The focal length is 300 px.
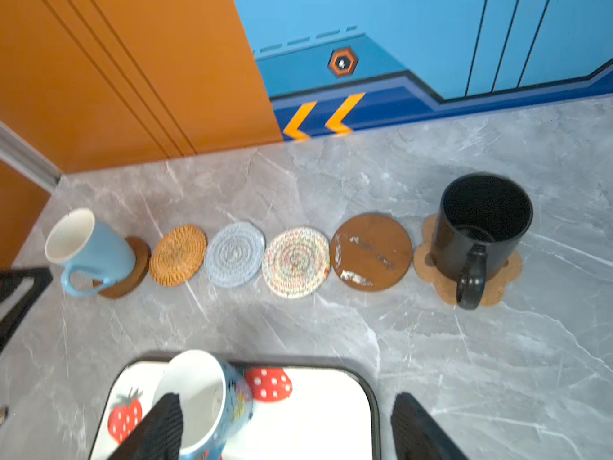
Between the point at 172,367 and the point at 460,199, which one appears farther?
the point at 460,199

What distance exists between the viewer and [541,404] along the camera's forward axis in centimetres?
30.8

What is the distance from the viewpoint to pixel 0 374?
472 mm

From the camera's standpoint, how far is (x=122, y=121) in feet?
1.976

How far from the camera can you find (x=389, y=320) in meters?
0.379

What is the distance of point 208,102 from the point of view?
0.554 meters

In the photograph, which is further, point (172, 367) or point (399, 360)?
point (399, 360)

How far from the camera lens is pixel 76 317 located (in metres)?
0.494

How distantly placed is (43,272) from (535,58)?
0.660 metres

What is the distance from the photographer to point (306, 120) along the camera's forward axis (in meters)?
0.572

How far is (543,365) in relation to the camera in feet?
1.061

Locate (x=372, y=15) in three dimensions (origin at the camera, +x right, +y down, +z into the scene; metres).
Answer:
(0.089, -0.275, 0.426)

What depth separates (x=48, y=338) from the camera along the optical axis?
1.596ft

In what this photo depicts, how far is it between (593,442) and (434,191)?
0.298 metres

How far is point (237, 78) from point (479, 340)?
50.1 cm

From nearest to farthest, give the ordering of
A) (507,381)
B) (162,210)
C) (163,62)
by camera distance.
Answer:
1. (507,381)
2. (163,62)
3. (162,210)

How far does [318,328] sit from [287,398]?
3.39 inches

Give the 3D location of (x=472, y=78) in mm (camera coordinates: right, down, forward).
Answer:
(256, -220, 489)

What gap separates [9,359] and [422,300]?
0.666 m

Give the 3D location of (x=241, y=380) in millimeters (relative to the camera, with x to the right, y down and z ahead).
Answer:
(-73, 155, 328)

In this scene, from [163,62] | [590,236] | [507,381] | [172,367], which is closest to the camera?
[172,367]

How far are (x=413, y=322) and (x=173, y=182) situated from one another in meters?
0.501

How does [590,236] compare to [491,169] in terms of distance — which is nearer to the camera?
[590,236]
